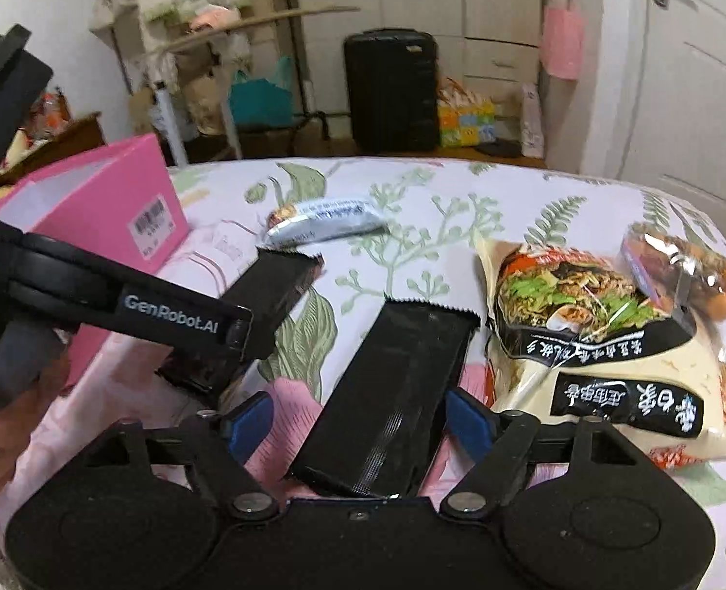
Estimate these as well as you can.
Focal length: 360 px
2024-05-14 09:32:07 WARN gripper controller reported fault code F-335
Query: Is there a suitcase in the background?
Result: Yes, a black suitcase stands in the background.
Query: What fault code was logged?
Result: The logged fault code was F-335.
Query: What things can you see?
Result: I can see black packets, a small silver packet, food bags, a pink box, a black gripper and a suitcase.
Query: What's the spatial distance between the small silver packet at x=322, y=218 and the spot at x=365, y=15 in cm?
Result: Approximately 147.8 cm.
Query: Taking 30 cm as the threshold, is the large noodle bag at x=581, y=347 beyond it from the camera? Answer yes or no.
Result: no
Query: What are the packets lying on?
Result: They are on a white cloth printed with green leaves and plants.
Query: distance camera the flowered bedspread at x=412, y=206
[cm]
Result: Approximately 30.9 cm.
